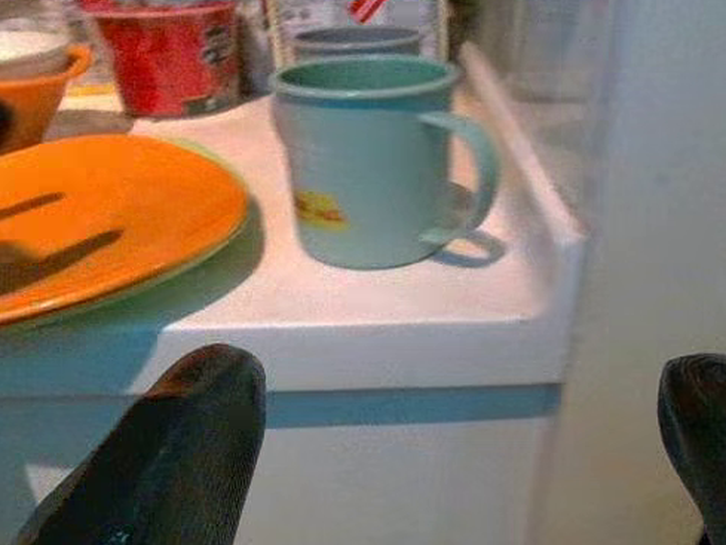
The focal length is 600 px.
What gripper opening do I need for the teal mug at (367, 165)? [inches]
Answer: About 3.5 inches.
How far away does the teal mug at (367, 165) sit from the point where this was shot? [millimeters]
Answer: Looks like 249 millimeters.
